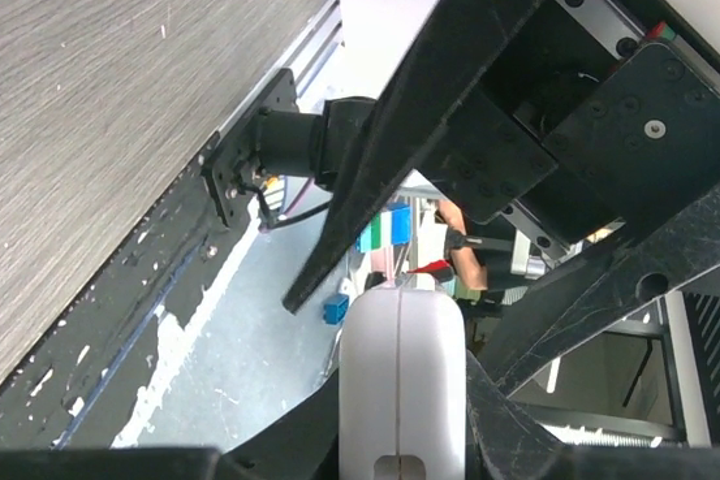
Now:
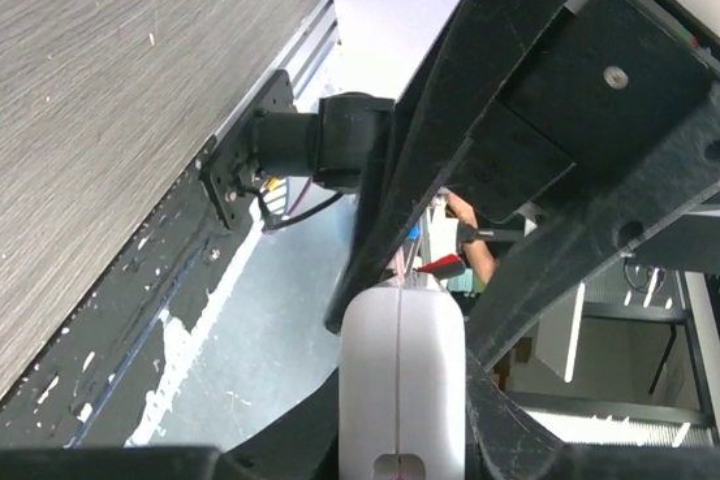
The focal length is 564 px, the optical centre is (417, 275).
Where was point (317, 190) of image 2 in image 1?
[316, 191]
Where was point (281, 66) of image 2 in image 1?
[286, 65]
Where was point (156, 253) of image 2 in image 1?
[155, 247]
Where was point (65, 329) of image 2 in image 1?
[62, 322]
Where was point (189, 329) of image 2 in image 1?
[183, 326]
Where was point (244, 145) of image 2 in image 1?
[246, 142]
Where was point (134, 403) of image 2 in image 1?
[125, 399]
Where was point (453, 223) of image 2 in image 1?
[442, 228]
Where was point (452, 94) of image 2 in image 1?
moved
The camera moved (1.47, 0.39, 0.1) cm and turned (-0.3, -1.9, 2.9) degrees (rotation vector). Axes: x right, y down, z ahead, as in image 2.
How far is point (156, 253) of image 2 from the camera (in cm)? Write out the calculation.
Same point in image 1: (155, 247)
Lens distortion: small
With the camera's turn undone = (155, 247) rotated by (0.3, 1.9, -2.9) degrees = (176, 257)
Shift in x = 176 - 156 = 20 px
Pixels from centre = 176 - 417 = -241 px
Depth = (focal length * move right - pixels from centre * move ahead) / shift = (564 * 1.47 - (-241) * 0.1) / 20 = (829.08 - (-24.1)) / 20 = 853.18 / 20 = 42.7 cm
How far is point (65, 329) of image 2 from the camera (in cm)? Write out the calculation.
Same point in image 1: (62, 322)
Lens distortion: small
With the camera's turn undone = (62, 322) rotated by (0.3, 1.9, -2.9) degrees = (90, 335)
Shift in x = 90 - 65 = 25 px
Pixels from centre = 90 - 417 = -327 px
Depth = (focal length * move right - pixels from centre * move ahead) / shift = (564 * 1.47 - (-327) * 0.1) / 25 = (829.08 - (-32.7)) / 25 = 861.78 / 25 = 34.5 cm
